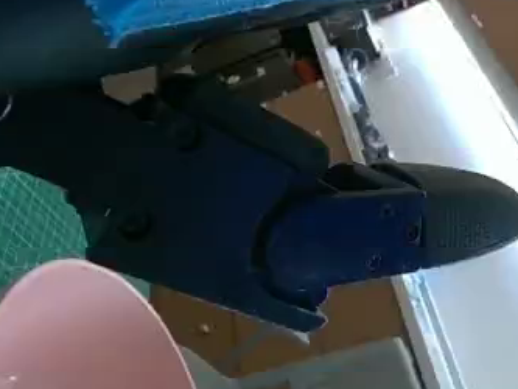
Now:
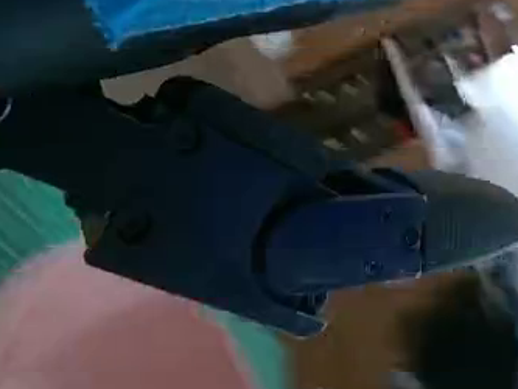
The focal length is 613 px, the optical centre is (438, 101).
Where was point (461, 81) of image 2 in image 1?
[372, 28]
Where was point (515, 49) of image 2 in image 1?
out of view
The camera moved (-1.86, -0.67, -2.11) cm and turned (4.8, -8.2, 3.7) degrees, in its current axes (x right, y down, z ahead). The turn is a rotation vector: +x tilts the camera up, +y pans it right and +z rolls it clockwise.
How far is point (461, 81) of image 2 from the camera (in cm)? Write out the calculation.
Same point in image 1: (372, 28)
Lens distortion: small
Without the rotation = (372, 28) rotated by (-4.8, 8.2, -3.7) degrees = (457, 82)
Shift in x = 457 - 461 = -4 px, too small to triangulate
Depth: about 304.8 cm
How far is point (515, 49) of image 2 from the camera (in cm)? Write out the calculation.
Same point in image 1: out of view, so can't triangulate
Depth: about 304.8 cm
